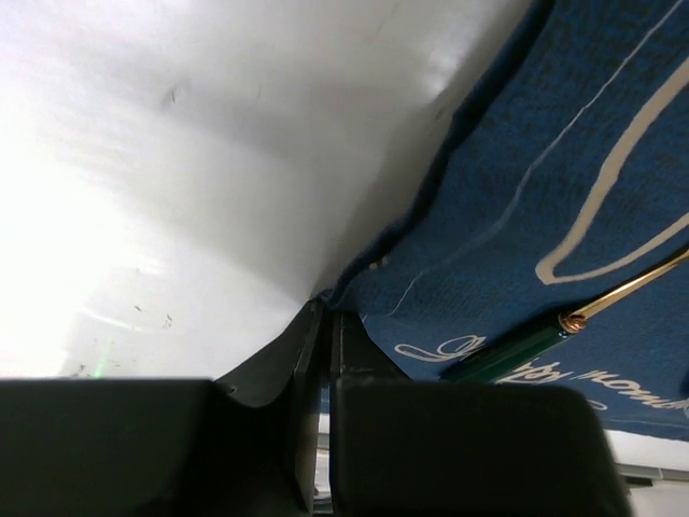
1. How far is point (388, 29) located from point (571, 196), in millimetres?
55 mm
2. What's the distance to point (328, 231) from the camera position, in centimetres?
11.1 cm
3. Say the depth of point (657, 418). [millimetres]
230 mm
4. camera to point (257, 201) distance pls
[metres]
0.102 m
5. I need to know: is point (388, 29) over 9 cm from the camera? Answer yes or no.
no
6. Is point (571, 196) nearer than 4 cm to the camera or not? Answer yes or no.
no
